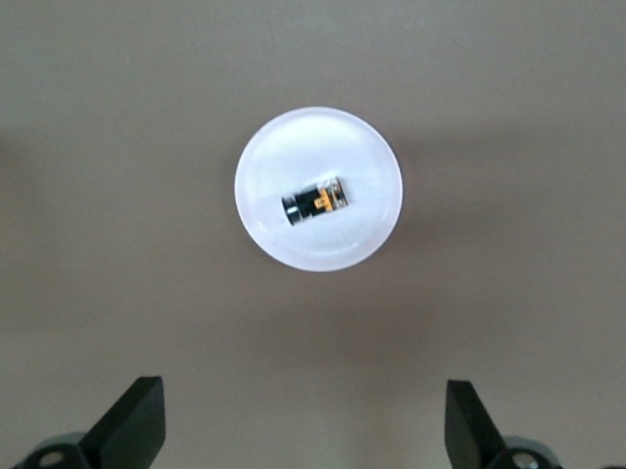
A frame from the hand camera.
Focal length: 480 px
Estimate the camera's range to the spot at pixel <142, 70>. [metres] Maybe 0.524 m.
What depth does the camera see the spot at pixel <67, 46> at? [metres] Looks like 0.523 m.
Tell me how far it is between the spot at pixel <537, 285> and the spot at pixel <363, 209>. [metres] It comes to 0.230 m.
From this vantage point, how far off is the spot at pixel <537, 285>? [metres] Depth: 0.562 m.
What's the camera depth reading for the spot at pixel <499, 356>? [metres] Maybe 0.596 m.
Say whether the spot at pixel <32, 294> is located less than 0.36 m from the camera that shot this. No
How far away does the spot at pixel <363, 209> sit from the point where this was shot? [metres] It's 0.546 m away.
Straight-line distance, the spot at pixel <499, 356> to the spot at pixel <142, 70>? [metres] The distance is about 0.540 m.
